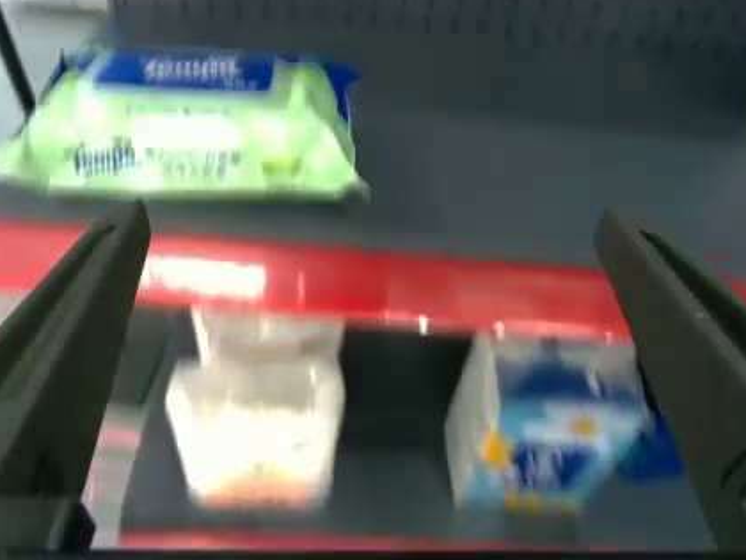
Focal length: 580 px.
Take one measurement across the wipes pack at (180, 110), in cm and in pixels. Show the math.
Actual span ≈ 9.4 cm
Opposite edges: (176, 198), (183, 50)
Apparent span = √((183 - 176)² + (198 - 50)²) = 148 px
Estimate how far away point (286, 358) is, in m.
0.60
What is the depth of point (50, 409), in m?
0.08
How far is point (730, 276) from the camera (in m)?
0.33
